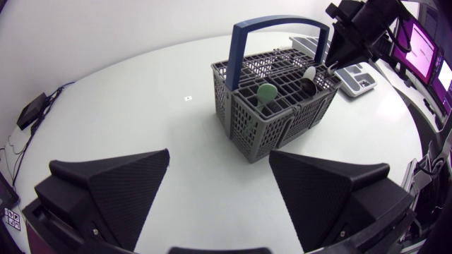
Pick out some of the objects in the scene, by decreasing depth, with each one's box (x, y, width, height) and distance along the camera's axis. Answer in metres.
- gray plastic cutlery basket: [211, 16, 130, 147], 0.211 m
- green spoon: [243, 83, 35, 52], 0.185 m

